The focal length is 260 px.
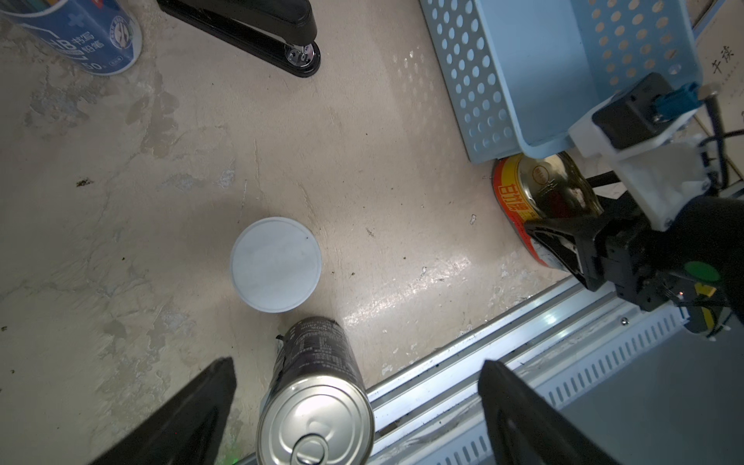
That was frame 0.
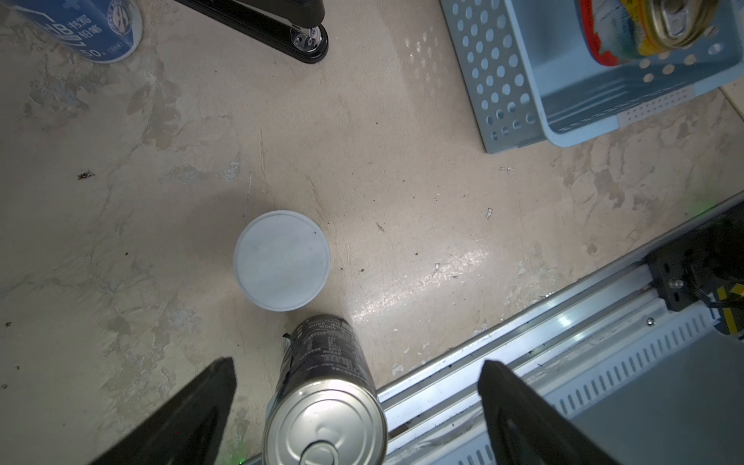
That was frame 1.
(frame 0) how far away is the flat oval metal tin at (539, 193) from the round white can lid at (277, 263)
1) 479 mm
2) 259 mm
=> 2
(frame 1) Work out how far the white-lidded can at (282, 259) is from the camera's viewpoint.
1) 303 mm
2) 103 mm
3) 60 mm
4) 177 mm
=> 4
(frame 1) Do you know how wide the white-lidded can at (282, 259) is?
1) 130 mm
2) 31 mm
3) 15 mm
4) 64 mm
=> 4
